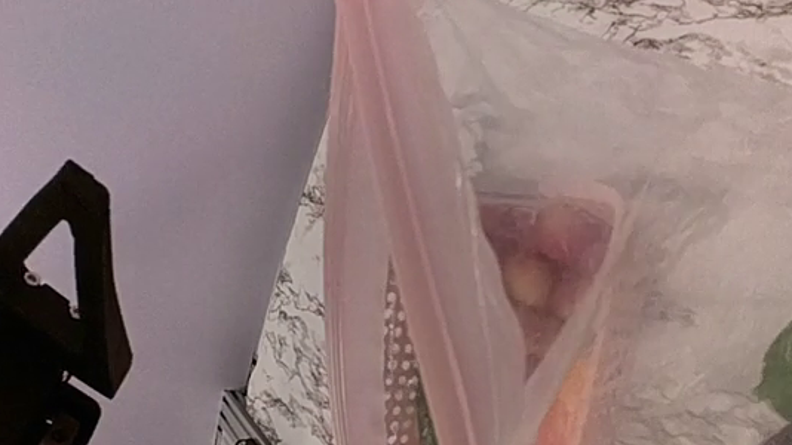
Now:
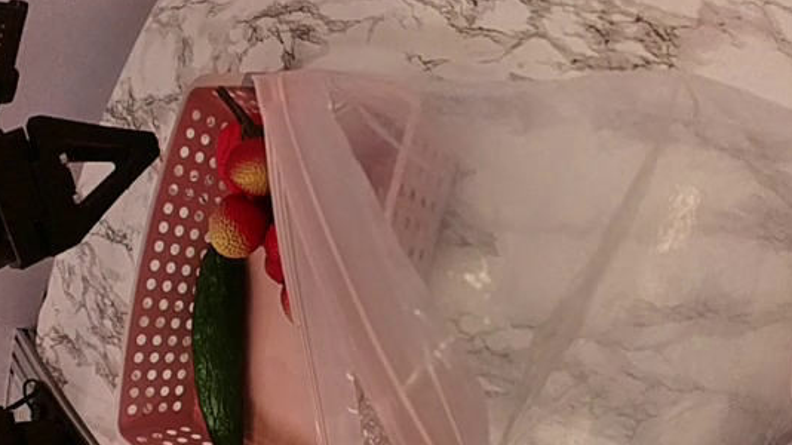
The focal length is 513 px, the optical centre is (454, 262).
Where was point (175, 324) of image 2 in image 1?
[399, 395]
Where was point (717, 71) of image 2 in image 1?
out of view
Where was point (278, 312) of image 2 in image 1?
hidden
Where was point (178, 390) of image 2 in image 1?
out of view
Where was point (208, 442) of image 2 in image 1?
out of view
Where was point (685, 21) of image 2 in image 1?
out of view
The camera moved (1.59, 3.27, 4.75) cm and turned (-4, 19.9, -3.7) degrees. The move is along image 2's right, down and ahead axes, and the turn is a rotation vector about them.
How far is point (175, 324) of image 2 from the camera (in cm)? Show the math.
In image 1: (399, 395)
Lens distortion: too large to triangulate
Depth by eye ≈ 37.4 cm
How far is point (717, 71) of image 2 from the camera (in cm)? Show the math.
In image 1: out of view, so can't triangulate
Depth by eye ≈ 28.5 cm
